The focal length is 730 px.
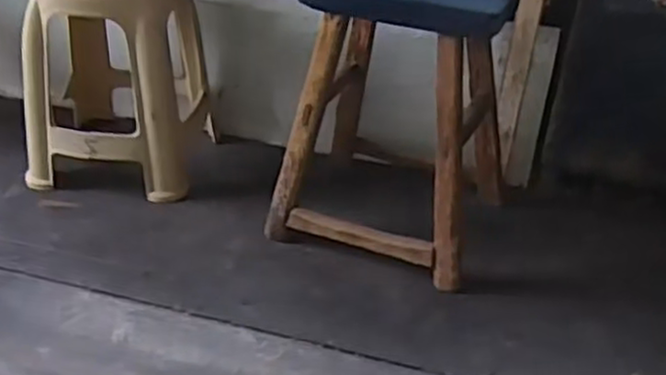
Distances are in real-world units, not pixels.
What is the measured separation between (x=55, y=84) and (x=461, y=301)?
2.751ft

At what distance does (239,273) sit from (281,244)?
0.097 meters

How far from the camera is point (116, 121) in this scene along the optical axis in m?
1.471

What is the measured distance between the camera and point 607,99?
4.230 ft

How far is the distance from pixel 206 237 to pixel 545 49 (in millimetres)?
673

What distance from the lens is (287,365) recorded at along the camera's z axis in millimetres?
1020

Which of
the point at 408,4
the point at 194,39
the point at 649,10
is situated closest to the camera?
the point at 408,4

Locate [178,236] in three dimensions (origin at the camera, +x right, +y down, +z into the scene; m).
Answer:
(-0.261, 0.083, 1.234)

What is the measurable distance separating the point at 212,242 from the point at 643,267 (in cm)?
75.0

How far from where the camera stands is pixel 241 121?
1.468 meters

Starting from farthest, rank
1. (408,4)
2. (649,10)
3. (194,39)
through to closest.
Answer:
(194,39) → (649,10) → (408,4)

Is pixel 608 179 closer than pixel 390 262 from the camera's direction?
No

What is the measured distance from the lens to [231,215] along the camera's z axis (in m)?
1.284

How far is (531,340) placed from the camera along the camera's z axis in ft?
3.571

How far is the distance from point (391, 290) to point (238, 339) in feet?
0.860

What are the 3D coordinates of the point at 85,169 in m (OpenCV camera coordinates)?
(-0.435, -0.032, 1.286)

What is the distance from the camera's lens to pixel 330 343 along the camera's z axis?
3.476 ft

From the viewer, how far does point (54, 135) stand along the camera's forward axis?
1244mm

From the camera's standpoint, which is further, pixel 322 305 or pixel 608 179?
pixel 608 179

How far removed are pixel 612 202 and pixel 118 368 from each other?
36.86 inches

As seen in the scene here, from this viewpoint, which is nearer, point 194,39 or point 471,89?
point 471,89

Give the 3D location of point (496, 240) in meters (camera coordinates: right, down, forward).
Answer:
(0.275, 0.089, 1.226)

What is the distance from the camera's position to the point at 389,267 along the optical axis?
1.209 metres
